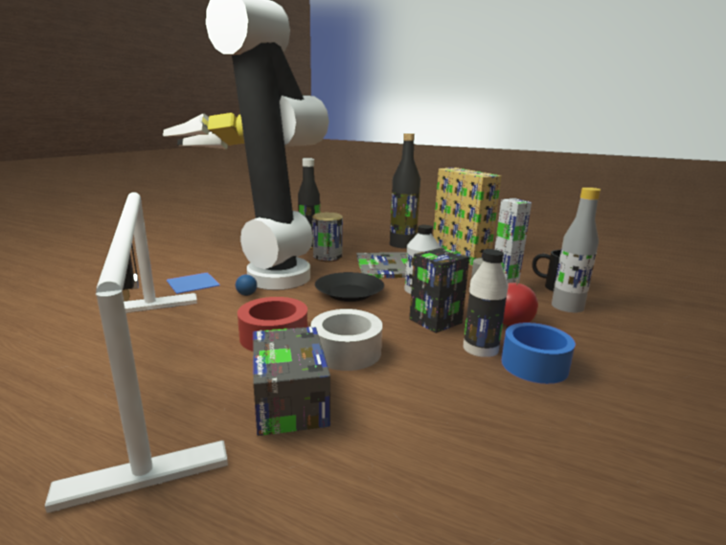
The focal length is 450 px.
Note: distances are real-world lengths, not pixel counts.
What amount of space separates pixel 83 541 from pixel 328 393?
25.6 centimetres

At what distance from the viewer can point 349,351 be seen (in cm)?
63.5

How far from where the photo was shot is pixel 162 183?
2177 millimetres

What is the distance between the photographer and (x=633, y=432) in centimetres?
53.3

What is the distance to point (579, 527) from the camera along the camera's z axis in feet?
1.336

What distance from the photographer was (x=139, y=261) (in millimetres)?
795

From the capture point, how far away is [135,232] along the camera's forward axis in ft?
2.546

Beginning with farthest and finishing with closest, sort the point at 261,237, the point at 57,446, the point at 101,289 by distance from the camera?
the point at 261,237
the point at 57,446
the point at 101,289

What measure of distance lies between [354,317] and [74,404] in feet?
1.291

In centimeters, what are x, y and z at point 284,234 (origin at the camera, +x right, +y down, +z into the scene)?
(-15.7, -7.7, 90.1)

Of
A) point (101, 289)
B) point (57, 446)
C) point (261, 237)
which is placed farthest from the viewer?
point (261, 237)

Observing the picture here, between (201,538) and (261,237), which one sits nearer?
(201,538)

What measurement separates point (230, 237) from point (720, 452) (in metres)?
1.164

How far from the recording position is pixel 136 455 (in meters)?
0.428

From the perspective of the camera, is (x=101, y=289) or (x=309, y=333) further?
(x=309, y=333)

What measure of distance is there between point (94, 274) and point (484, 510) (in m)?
0.934

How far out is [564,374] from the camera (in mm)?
630

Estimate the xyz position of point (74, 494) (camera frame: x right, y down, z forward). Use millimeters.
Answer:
(-268, 207, 413)

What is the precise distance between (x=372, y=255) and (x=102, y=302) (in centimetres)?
80.3

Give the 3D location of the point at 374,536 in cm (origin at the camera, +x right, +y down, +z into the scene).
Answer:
(1.0, 23.4, 39.3)

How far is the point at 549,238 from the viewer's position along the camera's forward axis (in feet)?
4.490

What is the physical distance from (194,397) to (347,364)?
0.207 metres

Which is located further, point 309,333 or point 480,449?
point 309,333
